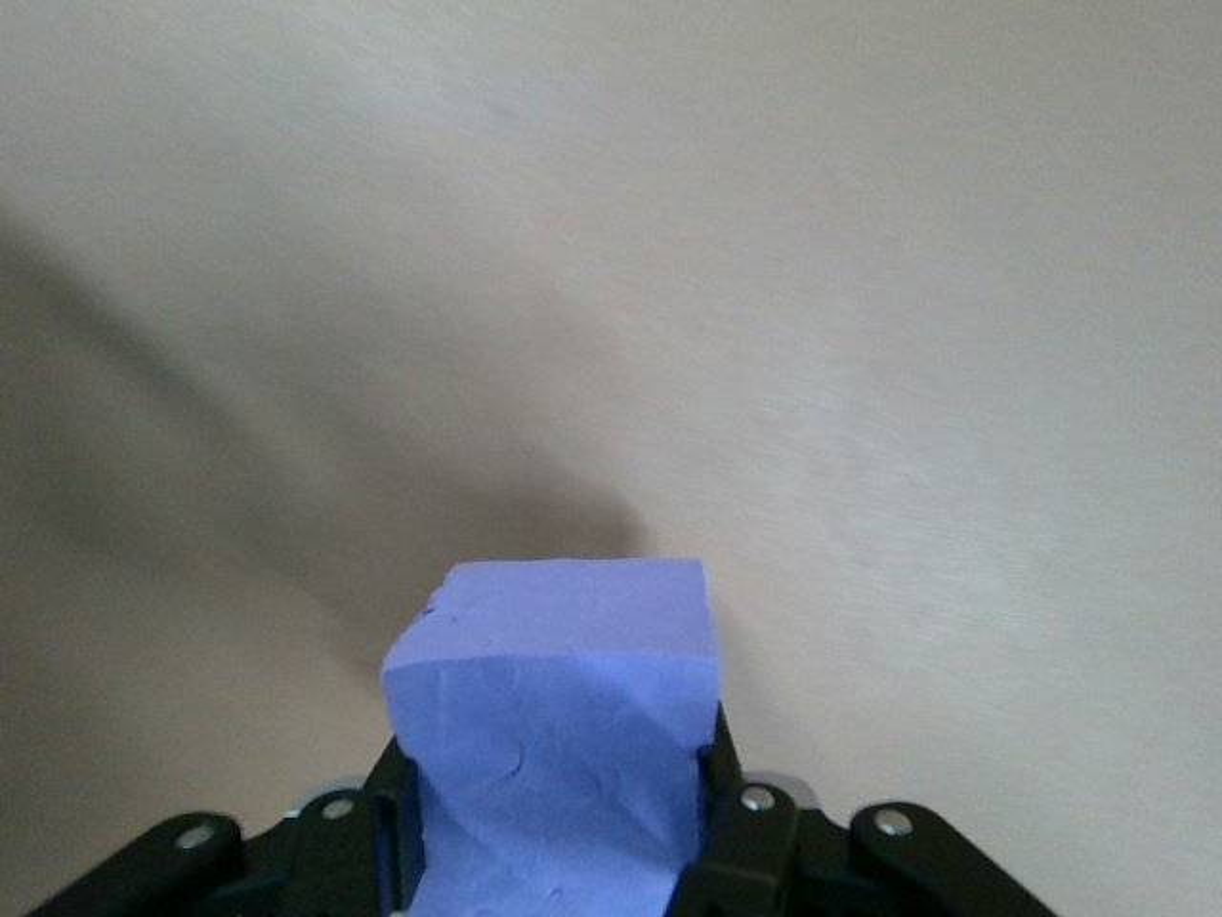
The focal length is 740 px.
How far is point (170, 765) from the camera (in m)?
0.221
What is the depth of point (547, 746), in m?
0.126
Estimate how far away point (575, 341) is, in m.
0.207
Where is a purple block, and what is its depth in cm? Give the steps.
Pixel: (548, 686)
Opposite edges: (398, 738), (711, 738)
Size in pixels = 711 − 398 = 313 px
Physical size ≈ 5.4 cm
Distance = focal length × physical size ÷ size in pixels = 740 × 5.4 ÷ 313 = 12.8 cm
